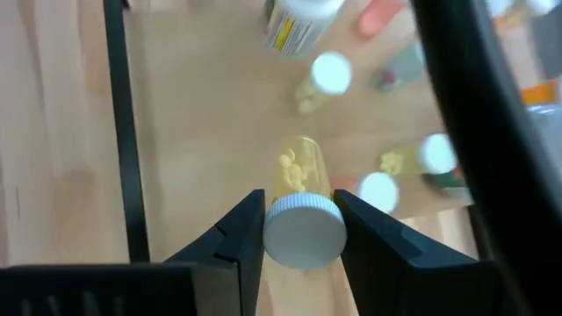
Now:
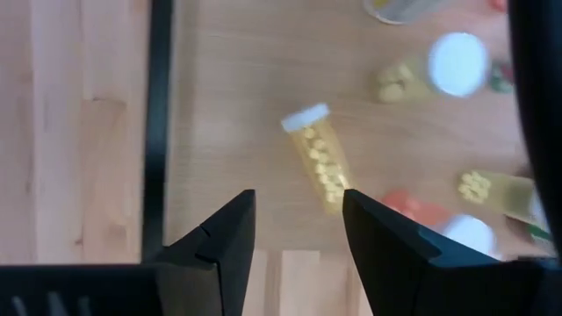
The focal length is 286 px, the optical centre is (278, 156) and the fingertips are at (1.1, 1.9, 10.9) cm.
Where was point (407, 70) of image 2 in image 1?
[310, 87]
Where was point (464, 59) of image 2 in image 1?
[337, 69]
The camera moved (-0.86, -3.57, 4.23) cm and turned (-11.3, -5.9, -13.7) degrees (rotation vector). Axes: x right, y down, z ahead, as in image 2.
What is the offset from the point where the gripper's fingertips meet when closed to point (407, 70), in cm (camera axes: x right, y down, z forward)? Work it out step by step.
Match in image 1: (310, 87)
Lens distortion: small
Corrected for the turn = (310, 87) rotated by (11.3, 5.9, 13.7) degrees = (367, 36)
Parallax in x = 367 - 407 = -40 px
Pixels from centre = 367 - 278 = 89 px
Depth = (focal length * move right - pixels from centre * move ahead) / parallax = (286 * (-0.86) - 89 * 4.23) / (-40) = (-245.96 - 376.47) / (-40) = -622.43 / (-40) = 15.6 cm
Right of the camera = (x - centre x) * depth / focal length = (407 - 278) * 15.6 / 286 = 7.0 cm
Down from the camera = (y - centre y) * depth / focal length = (70 - 156) * 15.6 / 286 = -4.7 cm
From the fingertips = (right, down, depth) - fingertips = (7.0, -4.7, 15.6) - (1.1, 1.9, 10.9) = (5.9, -6.6, 4.7) cm
Between the fingers? no
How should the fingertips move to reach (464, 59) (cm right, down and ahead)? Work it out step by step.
Match in image 1: (337, 69)
Lens distortion: small
Corrected for the turn = (337, 69) rotated by (11.3, 5.9, 13.7) degrees = (403, 22)
Parallax in x = 403 - 464 = -61 px
Pixels from centre = 403 - 278 = 125 px
Depth = (focal length * move right - pixels from centre * move ahead) / parallax = (286 * (-0.86) - 125 * 4.23) / (-61) = (-245.96 - 528.75) / (-61) = -774.71 / (-61) = 12.7 cm
Right of the camera = (x - centre x) * depth / focal length = (464 - 278) * 12.7 / 286 = 8.3 cm
Down from the camera = (y - centre y) * depth / focal length = (59 - 156) * 12.7 / 286 = -4.3 cm
From the fingertips = (right, down, depth) - fingertips = (8.3, -4.3, 12.7) - (1.1, 1.9, 10.9) = (7.2, -6.2, 1.8) cm
Between the fingers? no
